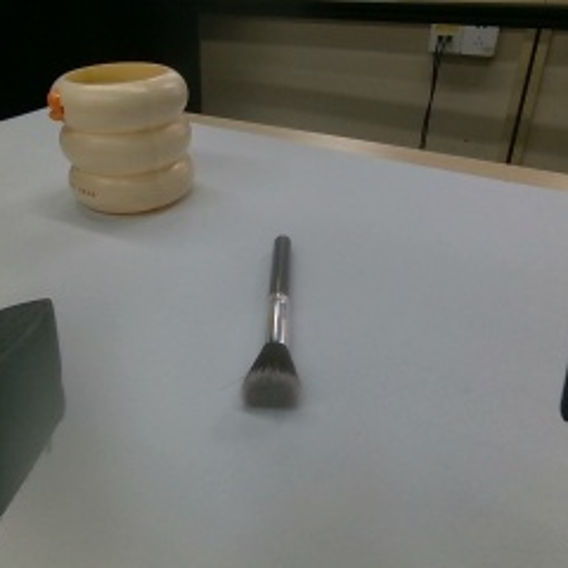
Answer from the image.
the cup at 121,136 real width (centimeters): 9.8
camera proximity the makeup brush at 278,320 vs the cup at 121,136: makeup brush
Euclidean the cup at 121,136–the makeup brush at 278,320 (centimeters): 19.3
